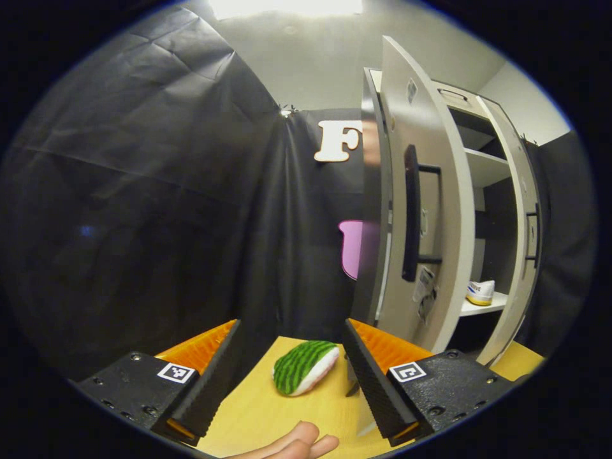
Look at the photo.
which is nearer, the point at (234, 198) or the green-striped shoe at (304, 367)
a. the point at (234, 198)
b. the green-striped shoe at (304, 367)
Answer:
b.
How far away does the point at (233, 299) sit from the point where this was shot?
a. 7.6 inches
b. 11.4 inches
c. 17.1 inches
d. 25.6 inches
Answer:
d.
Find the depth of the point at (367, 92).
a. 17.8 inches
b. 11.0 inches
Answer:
a.
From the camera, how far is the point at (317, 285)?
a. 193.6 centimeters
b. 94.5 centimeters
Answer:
b.
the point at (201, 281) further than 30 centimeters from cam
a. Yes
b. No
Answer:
a.
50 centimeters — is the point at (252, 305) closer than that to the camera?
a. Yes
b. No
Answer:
b.
